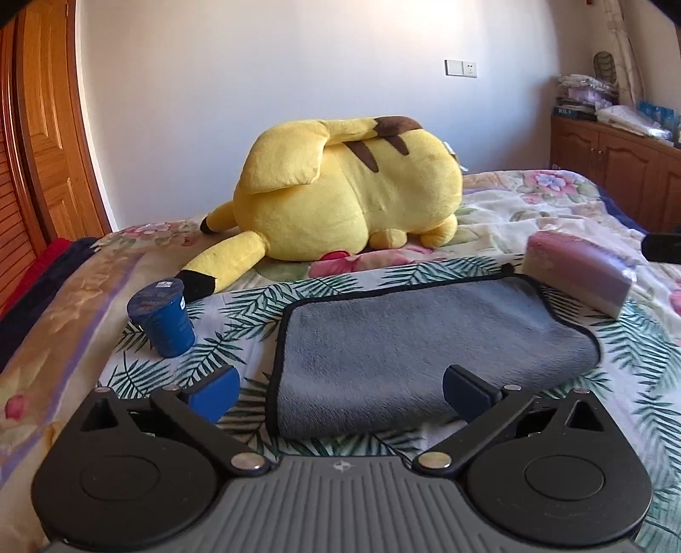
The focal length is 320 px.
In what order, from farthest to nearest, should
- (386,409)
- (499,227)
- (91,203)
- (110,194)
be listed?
(110,194), (91,203), (499,227), (386,409)

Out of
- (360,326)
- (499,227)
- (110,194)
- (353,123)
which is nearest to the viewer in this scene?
(360,326)

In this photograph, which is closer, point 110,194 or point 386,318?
point 386,318

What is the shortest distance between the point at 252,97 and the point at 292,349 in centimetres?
131.9

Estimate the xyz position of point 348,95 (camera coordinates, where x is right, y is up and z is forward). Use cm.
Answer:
(2.0, 88.2, 120.3)

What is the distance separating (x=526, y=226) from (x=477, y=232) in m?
0.117

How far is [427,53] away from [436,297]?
1.381 m

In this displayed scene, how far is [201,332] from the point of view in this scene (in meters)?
0.329

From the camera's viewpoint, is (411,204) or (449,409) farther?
(411,204)

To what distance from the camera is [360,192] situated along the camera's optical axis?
0.460m

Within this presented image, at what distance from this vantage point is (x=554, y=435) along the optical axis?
0.060 m

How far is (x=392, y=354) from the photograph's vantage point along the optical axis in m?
0.265

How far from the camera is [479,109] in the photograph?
1257mm

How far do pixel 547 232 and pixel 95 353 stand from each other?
601 millimetres

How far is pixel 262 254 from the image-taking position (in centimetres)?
44.6

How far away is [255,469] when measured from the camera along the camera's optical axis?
0.056 metres

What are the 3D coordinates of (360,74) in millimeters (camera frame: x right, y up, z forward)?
(72, 972, 1152)

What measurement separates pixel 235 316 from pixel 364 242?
23.7 centimetres

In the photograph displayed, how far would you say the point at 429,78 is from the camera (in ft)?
3.846

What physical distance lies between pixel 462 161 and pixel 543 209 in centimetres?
93.7

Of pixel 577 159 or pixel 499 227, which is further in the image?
pixel 577 159

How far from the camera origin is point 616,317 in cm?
27.0

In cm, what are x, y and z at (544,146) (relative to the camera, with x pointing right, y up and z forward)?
(110.7, 82.1, 135.9)
